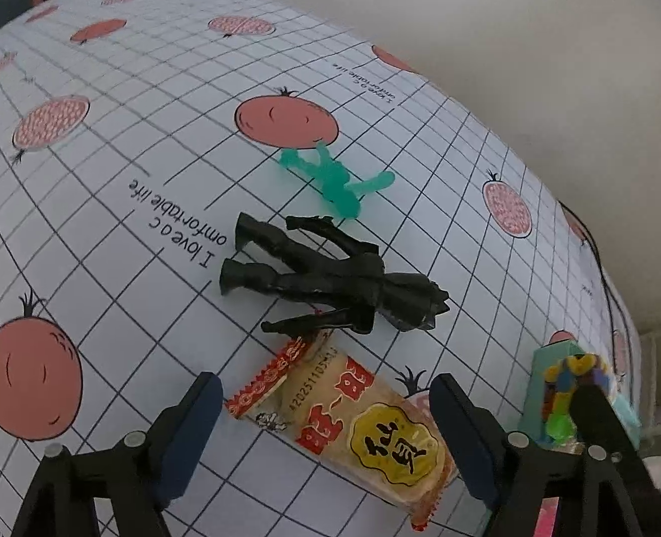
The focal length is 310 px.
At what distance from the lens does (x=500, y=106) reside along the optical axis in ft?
1.091

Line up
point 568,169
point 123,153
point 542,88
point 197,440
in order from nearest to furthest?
point 197,440 → point 123,153 → point 542,88 → point 568,169

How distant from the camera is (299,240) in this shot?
0.509 ft

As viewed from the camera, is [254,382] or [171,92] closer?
[254,382]

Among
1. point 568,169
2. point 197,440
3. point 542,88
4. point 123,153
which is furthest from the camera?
point 568,169

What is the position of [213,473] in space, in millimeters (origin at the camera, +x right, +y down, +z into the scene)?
(-47, 82, 98)

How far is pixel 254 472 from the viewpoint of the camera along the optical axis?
0.104 metres

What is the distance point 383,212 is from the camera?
7.16 inches

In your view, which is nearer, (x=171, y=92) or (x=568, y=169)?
(x=171, y=92)

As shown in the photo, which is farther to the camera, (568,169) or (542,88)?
(568,169)

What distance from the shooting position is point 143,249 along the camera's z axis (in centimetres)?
12.7

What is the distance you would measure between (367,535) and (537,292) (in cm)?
21.3

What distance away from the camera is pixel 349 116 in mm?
213

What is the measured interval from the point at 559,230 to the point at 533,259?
3.82 inches

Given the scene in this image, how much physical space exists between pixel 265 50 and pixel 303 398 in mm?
278

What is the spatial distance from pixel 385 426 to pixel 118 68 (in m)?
0.307

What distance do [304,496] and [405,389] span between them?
0.232 ft

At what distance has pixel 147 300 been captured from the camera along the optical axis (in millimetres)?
118

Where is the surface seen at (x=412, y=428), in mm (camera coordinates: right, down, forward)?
(33, 62, 108)

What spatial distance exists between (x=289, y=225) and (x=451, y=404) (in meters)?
0.104

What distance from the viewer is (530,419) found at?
0.150 m

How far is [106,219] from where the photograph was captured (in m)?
0.125

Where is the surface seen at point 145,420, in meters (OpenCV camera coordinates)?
(-0.075, 0.060, 0.098)
